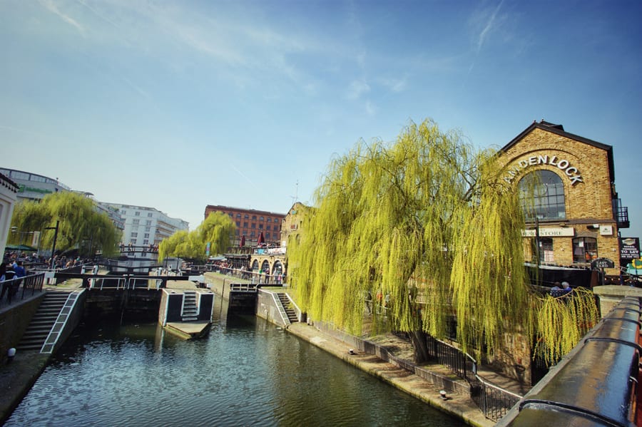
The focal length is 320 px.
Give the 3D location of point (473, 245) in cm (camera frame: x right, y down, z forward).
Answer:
(477, 100, 994)

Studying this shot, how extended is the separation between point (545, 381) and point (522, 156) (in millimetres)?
22389

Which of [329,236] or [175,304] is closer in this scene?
[329,236]

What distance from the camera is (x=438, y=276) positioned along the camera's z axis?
10.9 m

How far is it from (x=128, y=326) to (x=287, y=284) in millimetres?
13009

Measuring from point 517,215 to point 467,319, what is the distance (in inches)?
145

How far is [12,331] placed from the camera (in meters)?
12.1

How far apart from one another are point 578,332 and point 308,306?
10258mm

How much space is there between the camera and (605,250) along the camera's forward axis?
17.2m

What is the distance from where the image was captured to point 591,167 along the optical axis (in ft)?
59.2

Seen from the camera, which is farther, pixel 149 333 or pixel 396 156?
pixel 149 333

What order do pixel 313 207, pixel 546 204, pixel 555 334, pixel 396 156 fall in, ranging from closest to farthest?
pixel 555 334
pixel 396 156
pixel 313 207
pixel 546 204

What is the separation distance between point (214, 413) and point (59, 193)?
42717mm

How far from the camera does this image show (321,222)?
14.0 metres

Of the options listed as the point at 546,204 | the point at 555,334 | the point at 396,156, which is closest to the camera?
the point at 555,334

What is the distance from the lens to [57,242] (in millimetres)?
36031

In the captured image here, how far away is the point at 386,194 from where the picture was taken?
11.7 meters

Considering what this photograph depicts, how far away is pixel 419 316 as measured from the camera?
476 inches

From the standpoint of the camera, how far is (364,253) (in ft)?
39.3

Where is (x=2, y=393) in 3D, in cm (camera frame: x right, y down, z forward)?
(-953, 538, 950)

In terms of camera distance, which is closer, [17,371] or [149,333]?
[17,371]

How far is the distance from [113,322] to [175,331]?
6295mm

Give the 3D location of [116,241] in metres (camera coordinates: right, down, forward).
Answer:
(-29.06, 3.96, 45.16)
